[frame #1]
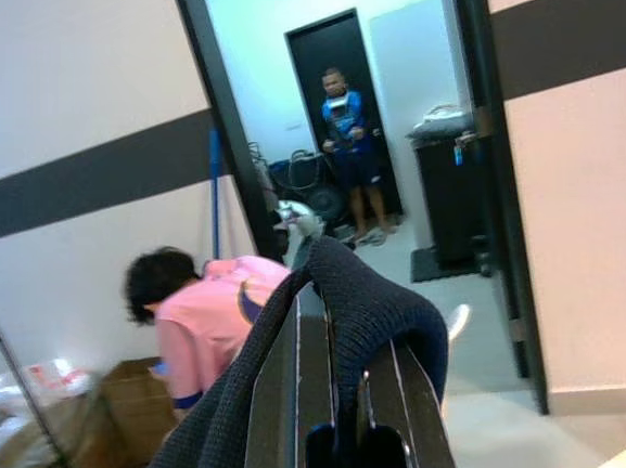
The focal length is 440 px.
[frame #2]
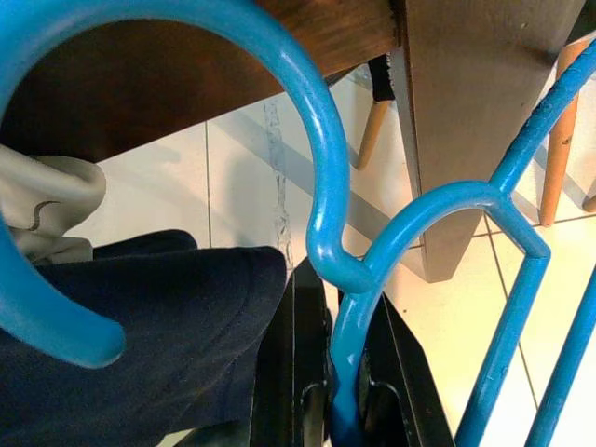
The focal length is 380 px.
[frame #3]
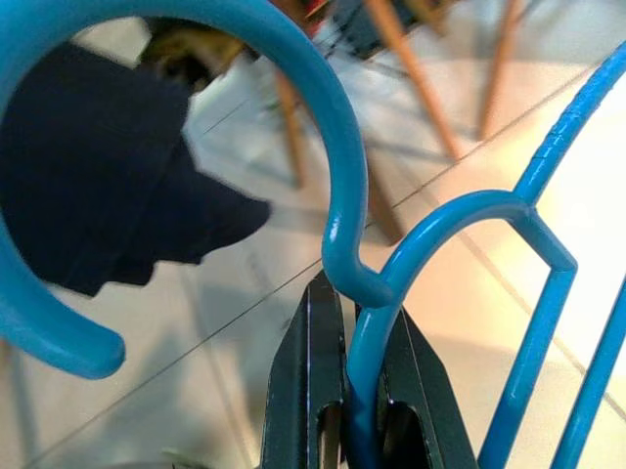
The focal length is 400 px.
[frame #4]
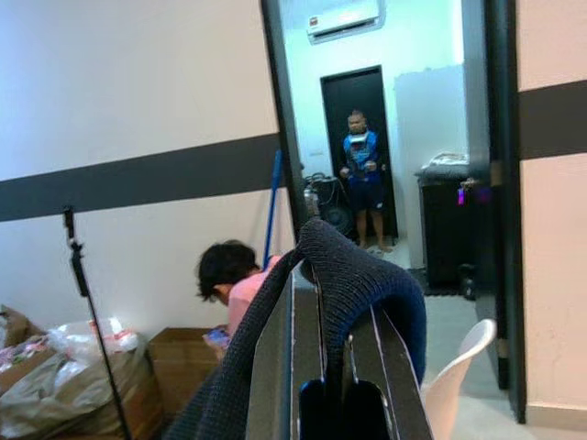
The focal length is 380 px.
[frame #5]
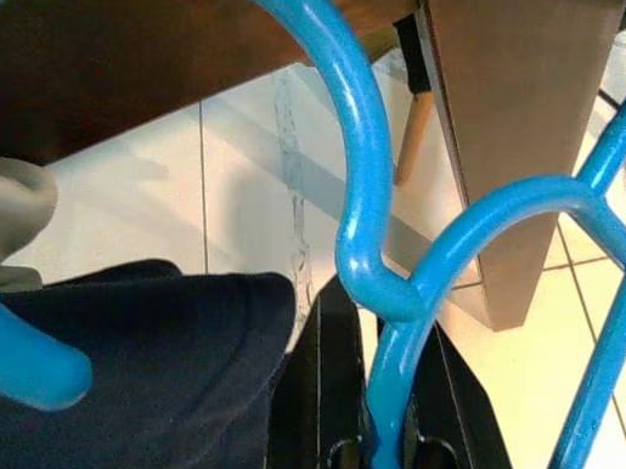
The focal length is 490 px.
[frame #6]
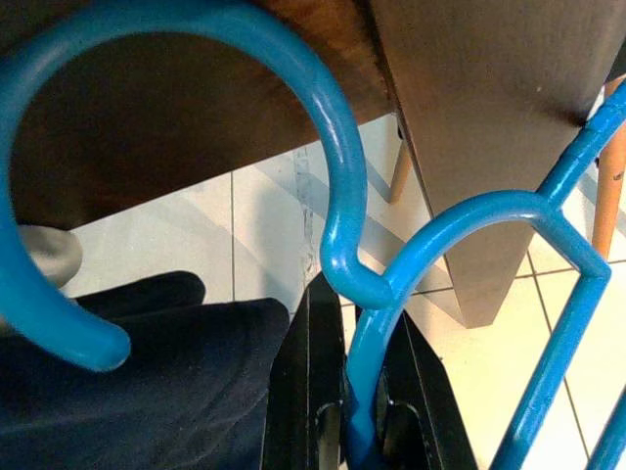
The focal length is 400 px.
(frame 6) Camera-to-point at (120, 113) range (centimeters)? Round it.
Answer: about 9 centimeters
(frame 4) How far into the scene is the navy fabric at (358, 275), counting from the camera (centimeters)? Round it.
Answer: about 8 centimeters
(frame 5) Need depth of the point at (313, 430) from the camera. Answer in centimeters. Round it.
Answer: about 7 centimeters
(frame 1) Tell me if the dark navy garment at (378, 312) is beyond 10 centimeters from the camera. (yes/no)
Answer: no
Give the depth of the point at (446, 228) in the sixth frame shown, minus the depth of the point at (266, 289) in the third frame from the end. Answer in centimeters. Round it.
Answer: -3 centimeters
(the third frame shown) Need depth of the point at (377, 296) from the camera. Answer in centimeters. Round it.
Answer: about 7 centimeters
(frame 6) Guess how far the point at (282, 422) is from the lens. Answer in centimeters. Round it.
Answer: about 6 centimeters
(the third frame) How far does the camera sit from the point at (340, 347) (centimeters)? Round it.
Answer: about 8 centimeters
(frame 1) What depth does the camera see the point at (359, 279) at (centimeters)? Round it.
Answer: about 9 centimeters
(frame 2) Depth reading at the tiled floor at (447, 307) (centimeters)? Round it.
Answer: about 75 centimeters
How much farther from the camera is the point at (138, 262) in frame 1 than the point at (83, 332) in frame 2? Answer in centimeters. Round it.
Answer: 99 centimeters
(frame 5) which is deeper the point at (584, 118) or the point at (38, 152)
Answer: the point at (584, 118)
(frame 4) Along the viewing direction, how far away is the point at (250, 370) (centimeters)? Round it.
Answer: about 8 centimeters
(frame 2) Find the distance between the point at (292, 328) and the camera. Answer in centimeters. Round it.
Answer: about 7 centimeters
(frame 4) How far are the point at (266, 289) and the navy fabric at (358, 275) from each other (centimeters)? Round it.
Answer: about 3 centimeters
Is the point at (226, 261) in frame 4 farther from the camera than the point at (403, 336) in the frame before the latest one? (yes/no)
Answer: yes
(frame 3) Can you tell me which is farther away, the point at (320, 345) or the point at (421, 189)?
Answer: the point at (421, 189)
